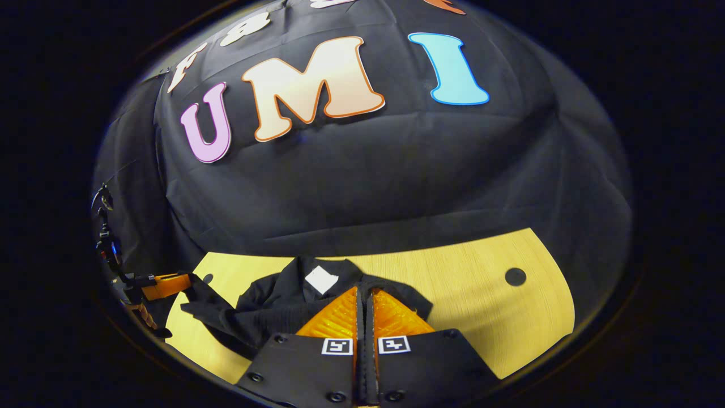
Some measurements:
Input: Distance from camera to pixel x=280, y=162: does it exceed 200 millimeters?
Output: Yep
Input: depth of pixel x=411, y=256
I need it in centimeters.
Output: 40.5 centimeters
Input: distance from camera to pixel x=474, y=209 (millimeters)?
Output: 529 millimeters
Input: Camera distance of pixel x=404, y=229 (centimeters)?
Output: 59.5 centimeters
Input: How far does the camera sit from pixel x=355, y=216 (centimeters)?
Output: 57.5 centimeters
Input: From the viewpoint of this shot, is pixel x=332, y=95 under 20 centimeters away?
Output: Nope
